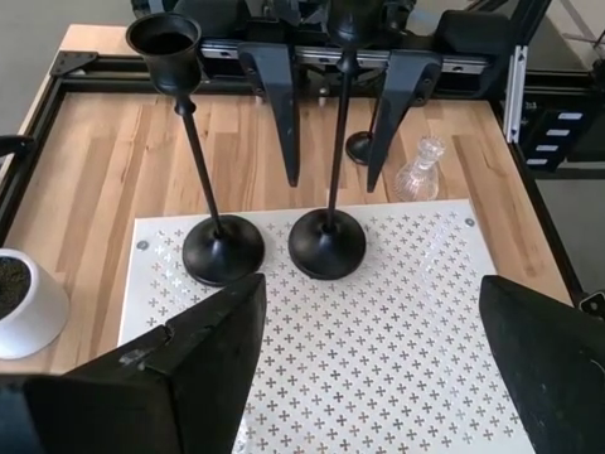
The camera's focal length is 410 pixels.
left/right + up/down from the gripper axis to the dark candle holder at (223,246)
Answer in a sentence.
Shift 106 mm left and 71 mm down.

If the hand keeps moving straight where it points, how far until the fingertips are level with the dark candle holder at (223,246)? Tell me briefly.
Looks like 214 mm.

